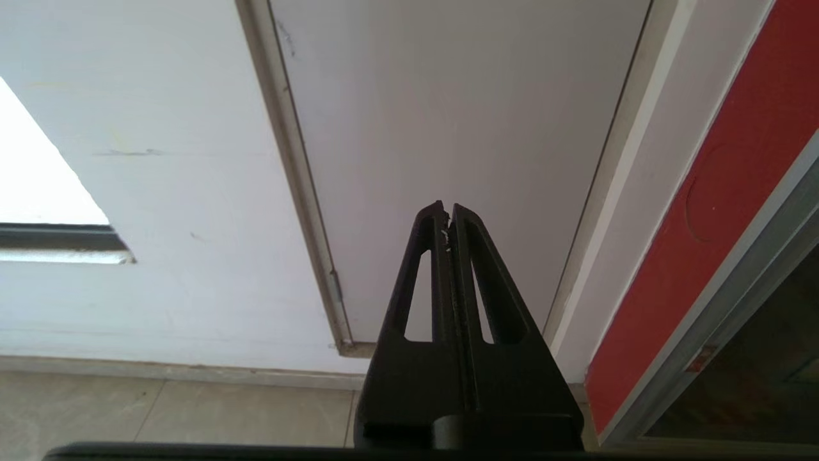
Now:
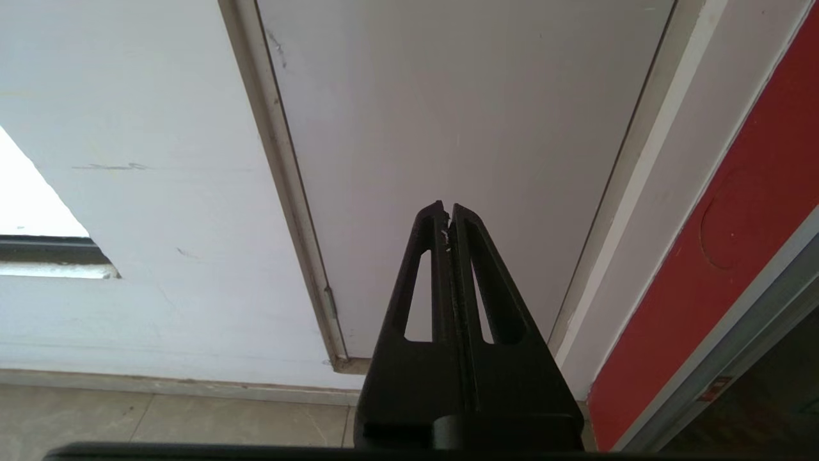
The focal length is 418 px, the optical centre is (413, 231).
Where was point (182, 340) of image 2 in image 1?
[194, 325]
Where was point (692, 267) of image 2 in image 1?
[679, 242]
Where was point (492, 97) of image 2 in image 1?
[487, 82]
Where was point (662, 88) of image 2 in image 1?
[646, 72]
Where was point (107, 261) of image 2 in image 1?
[124, 247]
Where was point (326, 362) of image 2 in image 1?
[332, 346]
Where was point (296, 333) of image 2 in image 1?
[303, 317]
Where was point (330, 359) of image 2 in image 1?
[335, 343]
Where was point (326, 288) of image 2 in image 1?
[332, 271]
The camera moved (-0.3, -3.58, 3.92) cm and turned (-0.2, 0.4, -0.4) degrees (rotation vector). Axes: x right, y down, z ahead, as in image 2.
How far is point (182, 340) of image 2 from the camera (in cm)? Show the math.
In image 1: (194, 325)
Lens distortion: small
Without the rotation = (194, 325) rotated by (0.2, -0.4, 0.4) degrees = (190, 322)
Disparity in y = 322 - 340 = -18 px
Pixels from centre = 322 - 231 = 91 px
Depth = (focal length * move down - pixels from centre * move ahead) / disparity = (418 * (-3.58) - 91 * 3.92) / (-18) = (-1496.44 - 356.72) / (-18) = -1853.16 / (-18) = 103.0 cm
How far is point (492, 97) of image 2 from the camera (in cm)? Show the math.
In image 1: (487, 82)
Lens distortion: small
Without the rotation = (487, 82) rotated by (0.2, -0.4, 0.4) degrees = (485, 81)
Disparity in y = 81 - 97 = -16 px
Pixels from centre = 81 - 231 = -150 px
Depth = (focal length * move down - pixels from centre * move ahead) / disparity = (418 * (-3.58) - (-150) * 3.92) / (-16) = (-1496.44 - (-588)) / (-16) = -908.44 / (-16) = 56.8 cm
